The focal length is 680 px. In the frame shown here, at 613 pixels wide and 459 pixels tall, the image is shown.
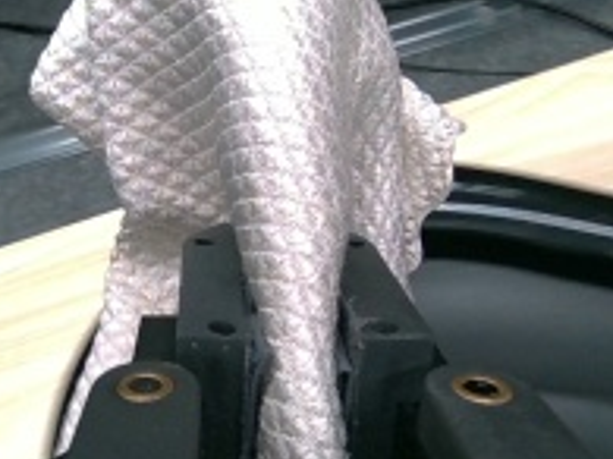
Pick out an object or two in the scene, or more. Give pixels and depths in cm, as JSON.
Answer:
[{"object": "white cloth", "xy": [256, 92], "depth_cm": 9.2}]

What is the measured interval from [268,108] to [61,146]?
4.001 feet

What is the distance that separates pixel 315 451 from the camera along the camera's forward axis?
8.0cm

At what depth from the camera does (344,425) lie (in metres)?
0.084

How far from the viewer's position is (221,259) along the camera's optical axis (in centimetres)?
10.0

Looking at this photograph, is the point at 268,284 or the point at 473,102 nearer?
the point at 268,284

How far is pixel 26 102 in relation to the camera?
1.276 meters

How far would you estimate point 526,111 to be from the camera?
1.360 feet

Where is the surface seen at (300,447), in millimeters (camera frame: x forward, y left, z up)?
(81, 1, -26)

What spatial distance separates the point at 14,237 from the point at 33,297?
83.1 cm

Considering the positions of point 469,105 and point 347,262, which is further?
point 469,105

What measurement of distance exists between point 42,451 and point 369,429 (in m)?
0.292

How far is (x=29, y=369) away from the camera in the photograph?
1.139ft

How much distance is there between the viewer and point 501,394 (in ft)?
0.247

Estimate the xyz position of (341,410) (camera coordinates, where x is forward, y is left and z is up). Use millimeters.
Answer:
(85, -4, -22)

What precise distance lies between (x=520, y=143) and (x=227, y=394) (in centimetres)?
35.4

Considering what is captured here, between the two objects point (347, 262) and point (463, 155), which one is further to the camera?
point (463, 155)

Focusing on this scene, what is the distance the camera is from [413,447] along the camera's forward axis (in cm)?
8.2
